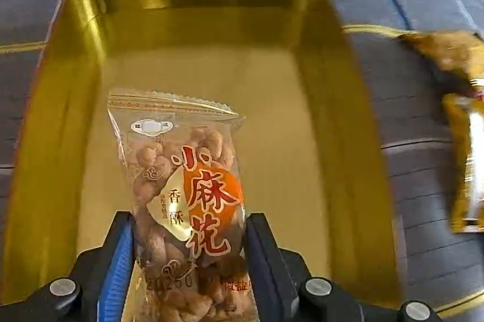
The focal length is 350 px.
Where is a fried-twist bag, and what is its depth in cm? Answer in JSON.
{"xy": [175, 144], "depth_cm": 12.5}
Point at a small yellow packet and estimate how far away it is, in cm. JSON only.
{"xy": [479, 126], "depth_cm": 17.3}
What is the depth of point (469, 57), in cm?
18.3
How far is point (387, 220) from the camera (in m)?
0.14
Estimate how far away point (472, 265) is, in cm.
15.4
